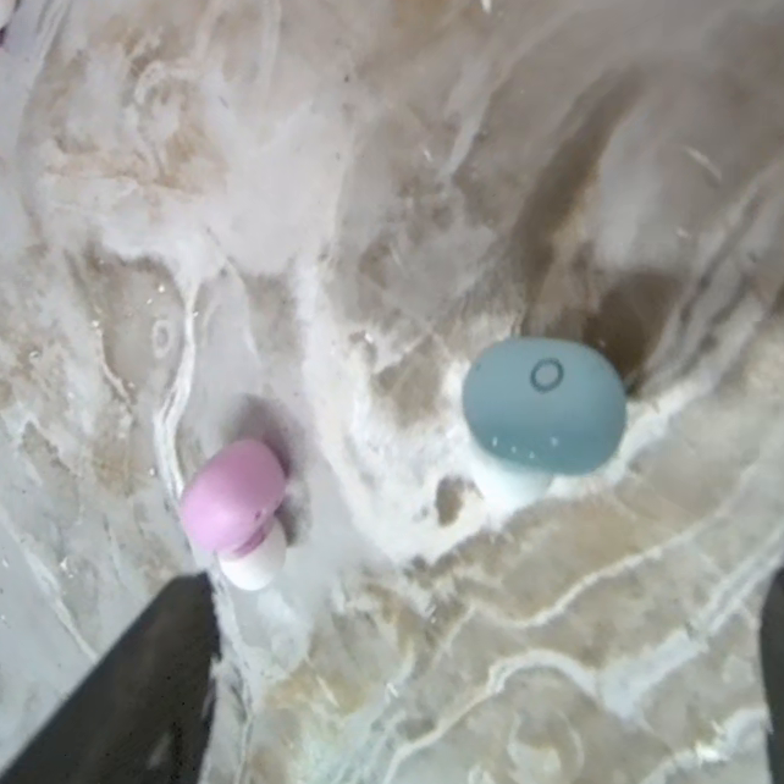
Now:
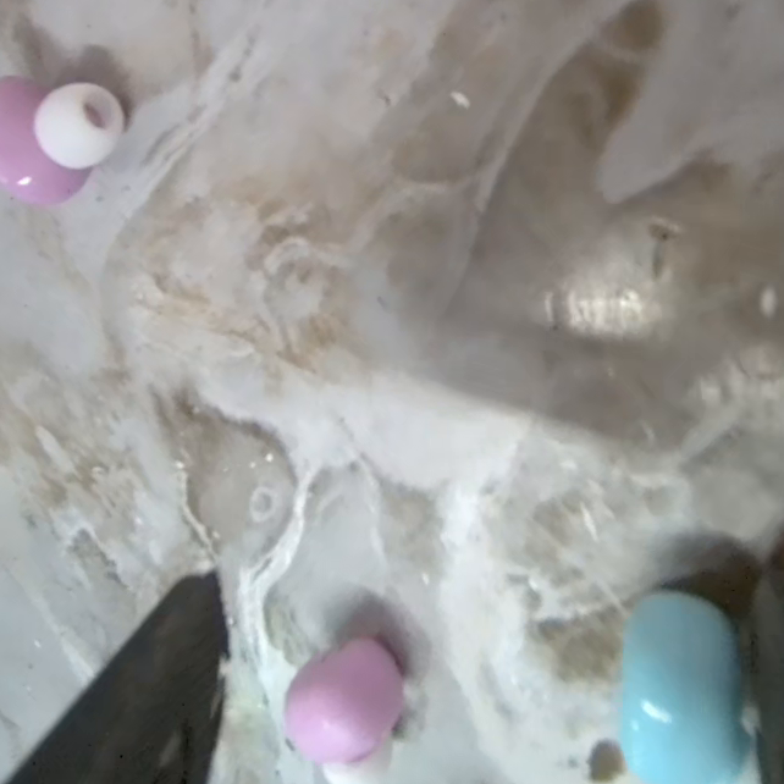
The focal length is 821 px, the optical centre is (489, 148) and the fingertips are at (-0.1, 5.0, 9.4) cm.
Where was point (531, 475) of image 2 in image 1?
[351, 229]
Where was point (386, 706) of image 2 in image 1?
[268, 491]
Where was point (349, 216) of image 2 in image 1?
[190, 28]
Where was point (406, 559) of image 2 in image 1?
[273, 351]
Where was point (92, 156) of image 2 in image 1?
out of view
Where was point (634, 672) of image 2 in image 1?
[454, 396]
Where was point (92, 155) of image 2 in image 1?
out of view
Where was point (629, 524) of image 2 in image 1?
[427, 249]
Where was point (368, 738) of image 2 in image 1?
[253, 518]
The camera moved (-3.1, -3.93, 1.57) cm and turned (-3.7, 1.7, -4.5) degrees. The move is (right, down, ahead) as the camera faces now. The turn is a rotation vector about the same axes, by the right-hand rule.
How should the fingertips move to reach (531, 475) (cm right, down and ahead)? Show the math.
Same point in image 1: (351, 229)
Lens distortion: small
With the camera's turn undone = (351, 229) rotated by (3.7, -1.7, 4.5) degrees = (323, 164)
Disparity in y = 164 - 475 = -311 px
Pixels from centre = 164 - 148 = 16 px
Depth = (focal length * move down - pixels from centre * move ahead) / disparity = (821 * (-3.93) - 16 * 1.57) / (-311) = (-3226.53 - 25.12) / (-311) = -3251.65 / (-311) = 10.5 cm
Right of the camera: about 0.5 cm
Down from the camera: about 3.9 cm
Offset = (right, down, depth) - fingertips = (0.5, 3.9, 10.5) - (-0.1, 5.0, 9.4) = (0.6, -1.1, 1.1) cm
If I closed now, would that point be between the fingertips? maybe
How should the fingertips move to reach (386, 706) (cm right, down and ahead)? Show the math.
Same point in image 1: (268, 491)
Lens distortion: small
With the camera's turn undone = (268, 491) rotated by (3.7, -1.7, 4.5) degrees = (223, 414)
Disparity in y = 414 - 706 = -292 px
Pixels from centre = 414 - 148 = 266 px
Depth = (focal length * move down - pixels from centre * move ahead) / disparity = (821 * (-3.93) - 266 * 1.57) / (-292) = (-3226.53 - 417.62) / (-292) = -3644.15 / (-292) = 12.5 cm
Right of the camera: about -1.6 cm
Down from the camera: about 8.0 cm
Offset = (right, down, depth) - fingertips = (-1.6, 8.0, 12.5) - (-0.1, 5.0, 9.4) = (-1.5, 3.0, 3.1) cm
If I closed now, would that point be between the fingertips? no
